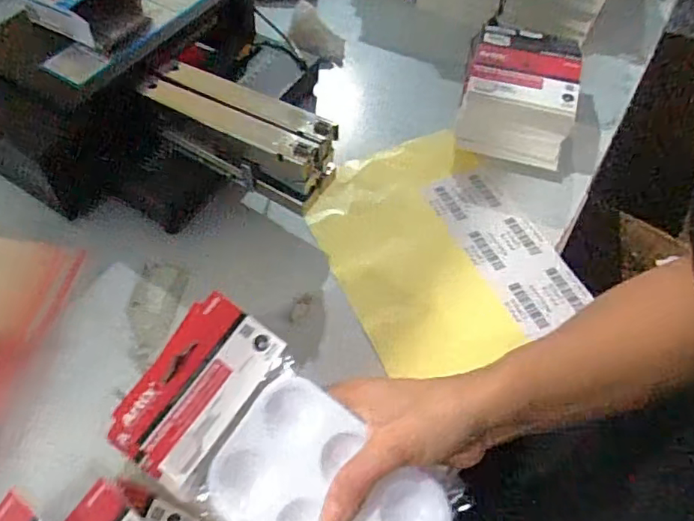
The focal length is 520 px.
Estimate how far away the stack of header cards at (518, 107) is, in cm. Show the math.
Edge pixels: (533, 33), (507, 161)
Actual size: about 13.9 cm
Apparent size = sqrt((533 - 507)^2 + (161 - 33)^2) = 131 px
Depth = focal length * actual size / apparent size = 520 * 13.9 / 131 = 55.2 cm
